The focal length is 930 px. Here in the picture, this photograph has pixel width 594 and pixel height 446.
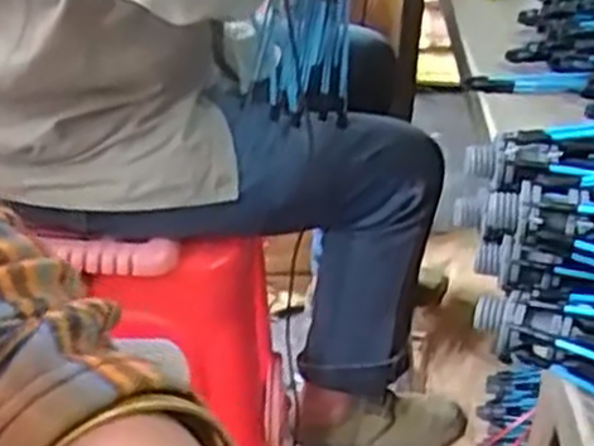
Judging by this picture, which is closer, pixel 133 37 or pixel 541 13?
pixel 541 13

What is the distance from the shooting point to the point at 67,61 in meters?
0.899

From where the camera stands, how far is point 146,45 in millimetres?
893

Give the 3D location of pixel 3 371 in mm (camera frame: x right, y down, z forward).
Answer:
(-70, 36, 230)

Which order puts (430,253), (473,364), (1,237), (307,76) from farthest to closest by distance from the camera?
1. (430,253)
2. (473,364)
3. (307,76)
4. (1,237)

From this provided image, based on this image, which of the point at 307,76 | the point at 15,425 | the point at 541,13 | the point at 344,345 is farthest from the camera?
the point at 344,345

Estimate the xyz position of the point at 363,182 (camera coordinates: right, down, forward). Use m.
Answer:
(0.074, -0.045, 1.021)

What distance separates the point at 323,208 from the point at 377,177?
0.071 m

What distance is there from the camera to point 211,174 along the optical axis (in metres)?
0.959

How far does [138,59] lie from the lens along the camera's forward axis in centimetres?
90.2

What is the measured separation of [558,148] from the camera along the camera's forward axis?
0.383 meters

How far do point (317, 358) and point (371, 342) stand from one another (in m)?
0.078

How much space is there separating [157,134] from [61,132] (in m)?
0.090

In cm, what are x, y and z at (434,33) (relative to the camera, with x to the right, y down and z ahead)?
(35.5, -48.9, 238.9)

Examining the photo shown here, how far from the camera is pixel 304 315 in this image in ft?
5.179

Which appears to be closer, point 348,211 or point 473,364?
point 348,211

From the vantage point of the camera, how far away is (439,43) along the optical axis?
2.409 metres

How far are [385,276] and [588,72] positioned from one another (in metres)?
0.500

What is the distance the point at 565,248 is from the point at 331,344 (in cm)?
82.2

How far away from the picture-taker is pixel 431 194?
3.428 feet

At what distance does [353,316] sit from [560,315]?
2.578 ft

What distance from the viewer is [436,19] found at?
7.798ft
